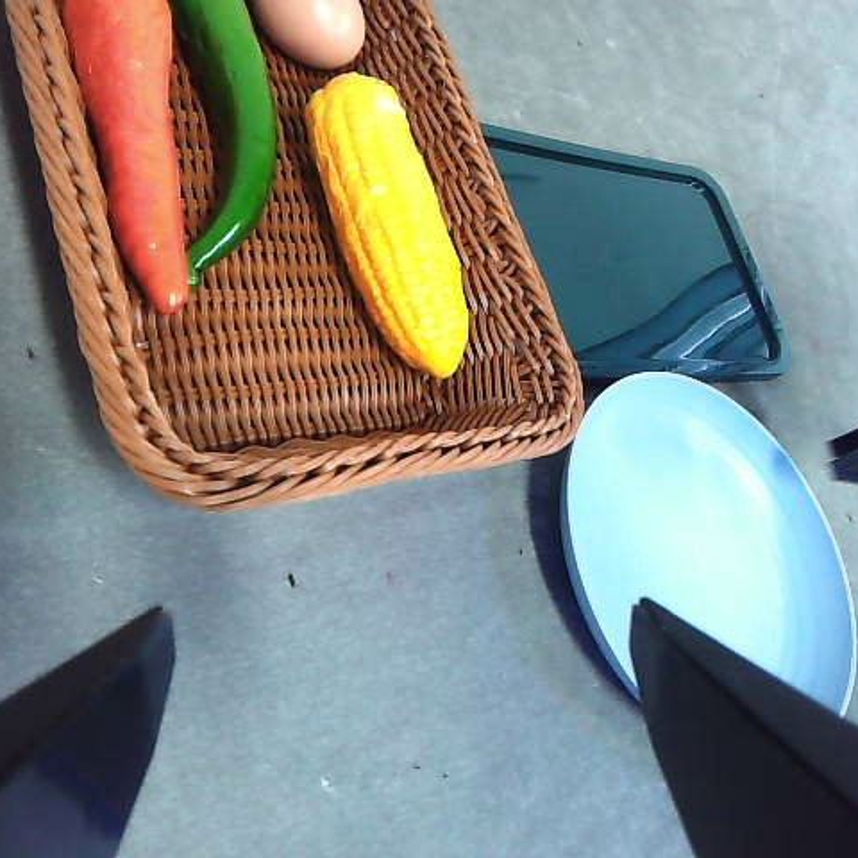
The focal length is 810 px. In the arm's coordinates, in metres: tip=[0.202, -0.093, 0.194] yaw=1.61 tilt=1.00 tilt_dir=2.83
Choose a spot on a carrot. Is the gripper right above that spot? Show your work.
Carrot: at (126, 134)
Going straight down, the gripper lands at: (140, 787)
Offset right in the image ≈ -0.054 m
Offset up in the image ≈ 0.212 m
Image right, in the arm's axes = (cos(yaw), sin(yaw)) = (cos(1.61), sin(1.61)) = (-0.039, 0.999)
Image up, in the arm's axes = (-sin(yaw), cos(yaw)) = (-0.999, -0.039)
Move = offset right · image right + offset up · image up = -0.054 · (-0.039, 0.999) + 0.212 · (-0.999, -0.039) = (-0.210, -0.062) m
Target = tip + move = (0.202, -0.093) + (-0.210, -0.062) = (-0.008, -0.155) m
Length of the move = √((-0.210)² + (-0.062)²) = 0.219 m
Lined up (within 0.02 m)? 0.219 ≥ 0.02, so no
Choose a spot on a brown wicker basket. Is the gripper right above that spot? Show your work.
Brown wicker basket: at (358, 440)
Going straight down, the gripper lands at: (140, 787)
Offset right in the image ≈ 0.047 m
Offset up in the image ≈ 0.112 m
Image right, in the arm's axes = (cos(yaw), sin(yaw)) = (cos(1.61), sin(1.61)) = (-0.039, 0.999)
Image up, in the arm's axes = (-sin(yaw), cos(yaw)) = (-0.999, -0.039)
Move = offset right · image right + offset up · image up = 0.047 · (-0.039, 0.999) + 0.112 · (-0.999, -0.039) = (-0.114, 0.043) m
Target = tip + move = (0.202, -0.093) + (-0.114, 0.043) = (0.088, -0.050) m
Length of the move = √((-0.114)² + 0.043²) = 0.122 m
Lined up (within 0.02 m)? 0.122 ≥ 0.02, so no
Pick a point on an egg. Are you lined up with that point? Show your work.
Egg: at (310, 27)
Going straight down, the gripper lands at: (140, 787)
Offset right in the image ≈ 0.012 m
Offset up in the image ≈ 0.323 m
Image right, in the arm's axes = (cos(yaw), sin(yaw)) = (cos(1.61), sin(1.61)) = (-0.039, 0.999)
Image up, in the arm's axes = (-sin(yaw), cos(yaw)) = (-0.999, -0.039)
Move = offset right · image right + offset up · image up = 0.012 · (-0.039, 0.999) + 0.323 · (-0.999, -0.039) = (-0.323, -0.001) m
Target = tip + move = (0.202, -0.093) + (-0.323, -0.001) = (-0.121, -0.094) m
Length of the move = √((-0.323)² + (-0.001)²) = 0.323 m
Lined up (within 0.02 m)? 0.323 ≥ 0.02, so no
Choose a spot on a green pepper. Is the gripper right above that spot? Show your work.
Green pepper: at (233, 127)
Going straight down, the gripper lands at: (140, 787)
Offset right in the image ≈ -0.014 m (measured parallel to the ground, though from here the point appears right of the landing spot)
Offset up in the image ≈ 0.249 m
Image right, in the arm's axes = (cos(yaw), sin(yaw)) = (cos(1.61), sin(1.61)) = (-0.039, 0.999)
Image up, in the arm's axes = (-sin(yaw), cos(yaw)) = (-0.999, -0.039)
Move = offset right · image right + offset up · image up = -0.014 · (-0.039, 0.999) + 0.249 · (-0.999, -0.039) = (-0.248, -0.024) m
Target = tip + move = (0.202, -0.093) + (-0.248, -0.024) = (-0.046, -0.117) m
Length of the move = √((-0.248)² + (-0.024)²) = 0.249 m
Lined up (within 0.02 m)? 0.249 ≥ 0.02, so no
